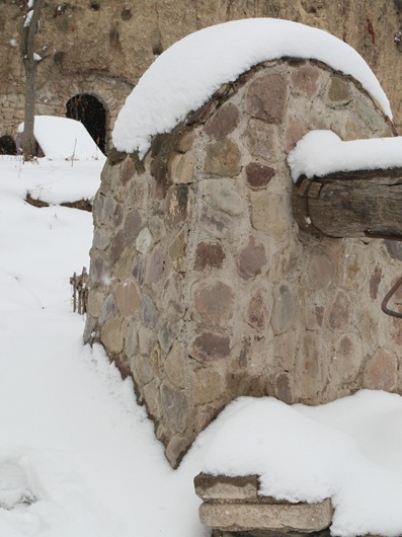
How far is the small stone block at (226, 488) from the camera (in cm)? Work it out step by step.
Opposite edges: (193, 486), (259, 489)
Actual span ≈ 22.5 cm
Span in the image = sqrt((259 - 193)^2 + (489 - 486)^2) = 66 px
Focal length ≈ 650 px
Distance = focal length * actual span / span in the image = 650 * 22.5 / 66 = 221.6 cm
